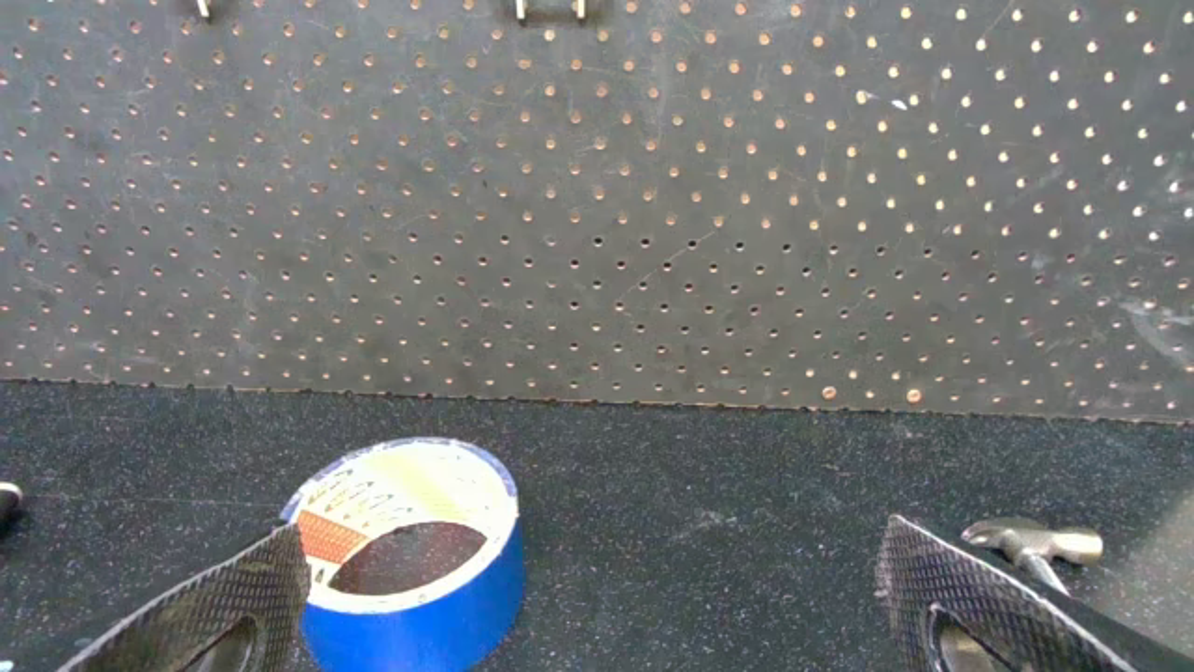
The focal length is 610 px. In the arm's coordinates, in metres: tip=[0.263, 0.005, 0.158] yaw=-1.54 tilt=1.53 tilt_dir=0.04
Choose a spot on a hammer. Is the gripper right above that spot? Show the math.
Hammer: at (1017, 538)
Spot straight below the gripper: below the picture
Offset right in the picture ≈ 0.196 m
Offset up in the picture ≈ 0.130 m
Picture right, in the arm's axes = (cos(yaw), sin(yaw)) = (cos(-1.54), sin(-1.54)) = (0.031, -1.000)
Picture up, in the arm's axes = (-sin(yaw), cos(yaw)) = (1.000, 0.031)
Move = offset right × picture right + offset up × picture up = 0.196 × (0.031, -1.000) + 0.130 × (1.000, 0.031) = (0.136, -0.192) m
Target = tip + move = (0.263, 0.005) + (0.136, -0.192) = (0.399, -0.187) m
Length of the move = √(0.136² + (-0.192)²) = 0.235 m
Lined up (within 0.02 m)? 0.235 ≥ 0.02, so no
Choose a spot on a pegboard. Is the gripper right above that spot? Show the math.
Pegboard: at (668, 202)
Spot straight below the gripper: below the picture
Offset right in the picture ≈ 0.034 m
Offset up in the picture ≈ 0.249 m
Picture right, in the arm's axes = (cos(yaw), sin(yaw)) = (cos(-1.54), sin(-1.54)) = (0.031, -1.000)
Picture up, in the arm's axes = (-sin(yaw), cos(yaw)) = (1.000, 0.031)
Move = offset right × picture right + offset up × picture up = 0.034 × (0.031, -1.000) + 0.249 × (1.000, 0.031) = (0.250, -0.026) m
Target = tip + move = (0.263, 0.005) + (0.250, -0.026) = (0.513, -0.021) m
Length of the move = √(0.250² + (-0.026)²) = 0.251 m
Lined up (within 0.02 m)? 0.251 ≥ 0.02, so no
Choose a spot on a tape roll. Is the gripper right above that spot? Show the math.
Tape roll: at (413, 484)
Spot straight below the gripper: below the picture
Offset right in the picture ≈ -0.086 m
Offset up in the picture ≈ 0.138 m
Picture right, in the arm's axes = (cos(yaw), sin(yaw)) = (cos(-1.54), sin(-1.54)) = (0.031, -1.000)
Picture up, in the arm's axes = (-sin(yaw), cos(yaw)) = (1.000, 0.031)
Move = offset right × picture right + offset up × picture up = -0.086 × (0.031, -1.000) + 0.138 × (1.000, 0.031) = (0.135, 0.090) m
Target = tip + move = (0.263, 0.005) + (0.135, 0.090) = (0.398, 0.095) m
Length of the move = √(0.135² + 0.090²) = 0.162 m
Lined up (within 0.02 m)? 0.162 ≥ 0.02, so no
